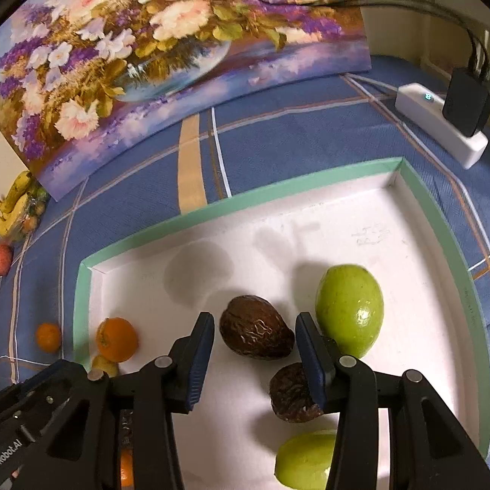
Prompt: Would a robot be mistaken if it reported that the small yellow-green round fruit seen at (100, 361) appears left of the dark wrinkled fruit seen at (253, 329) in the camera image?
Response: no

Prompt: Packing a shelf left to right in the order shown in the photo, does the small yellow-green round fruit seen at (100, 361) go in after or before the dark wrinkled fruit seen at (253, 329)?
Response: before

